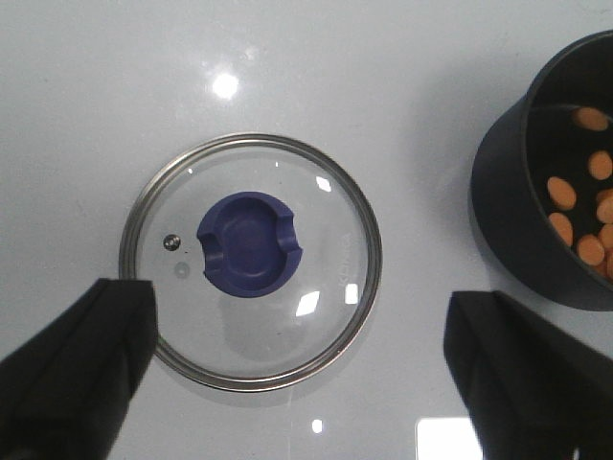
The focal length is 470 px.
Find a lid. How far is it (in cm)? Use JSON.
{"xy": [252, 234], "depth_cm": 27.8}
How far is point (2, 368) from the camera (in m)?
0.079
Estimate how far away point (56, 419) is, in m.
0.070
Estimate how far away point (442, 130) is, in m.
0.357
